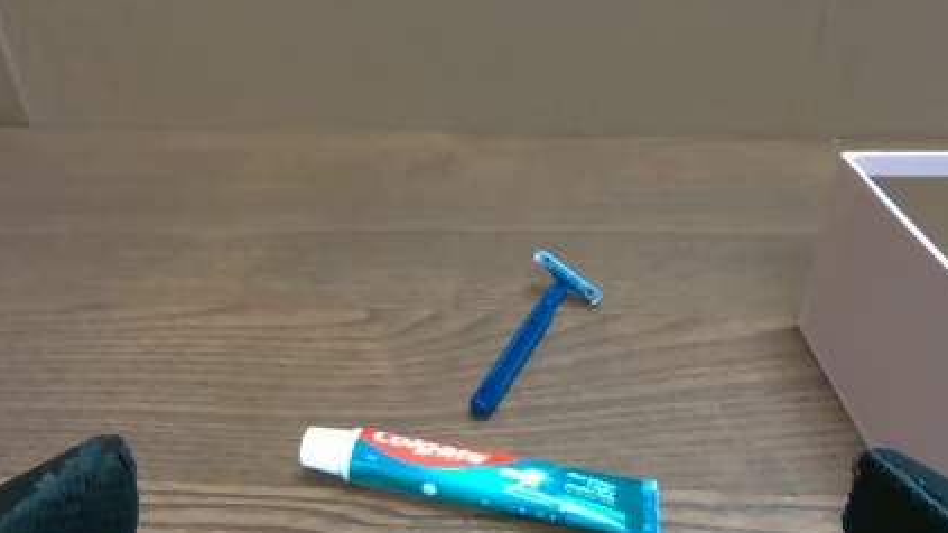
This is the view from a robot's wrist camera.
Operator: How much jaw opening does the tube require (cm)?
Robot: 2 cm
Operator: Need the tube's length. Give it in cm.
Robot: 14 cm
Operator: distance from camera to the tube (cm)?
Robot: 28 cm
